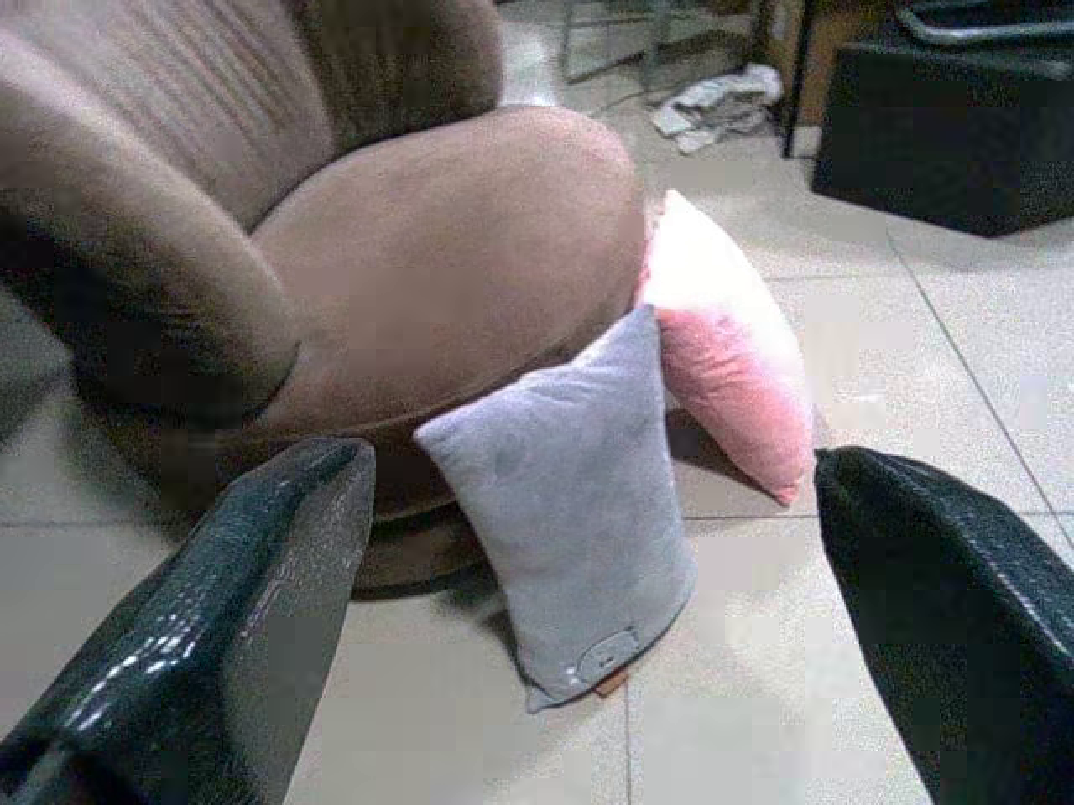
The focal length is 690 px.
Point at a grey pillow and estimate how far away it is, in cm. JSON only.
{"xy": [554, 462], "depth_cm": 62.3}
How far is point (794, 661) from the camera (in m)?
0.801
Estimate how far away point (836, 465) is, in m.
0.099
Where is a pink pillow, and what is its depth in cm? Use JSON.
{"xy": [732, 356], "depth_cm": 85.6}
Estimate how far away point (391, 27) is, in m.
1.026
